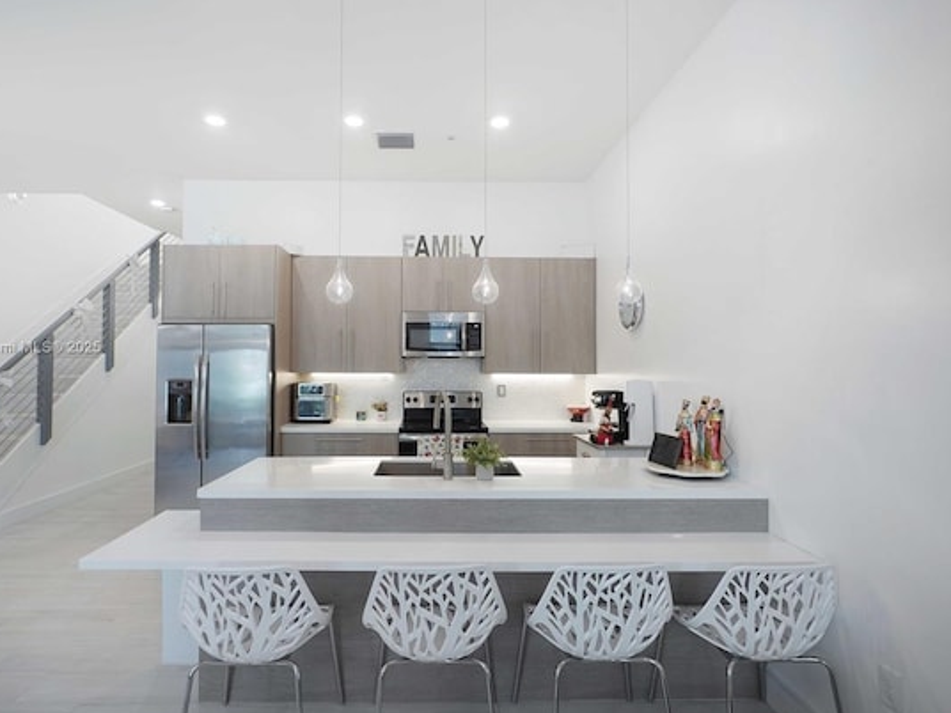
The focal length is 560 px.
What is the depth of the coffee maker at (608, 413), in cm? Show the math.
Edge pixels: (610, 390), (610, 444)
Actual size ≈ 37.4 cm
Size in pixels = 444 − 390 = 54 px
Distance from the camera = focal length × actual size / size in pixels = 560 × 37.4 / 54 = 387.9 cm
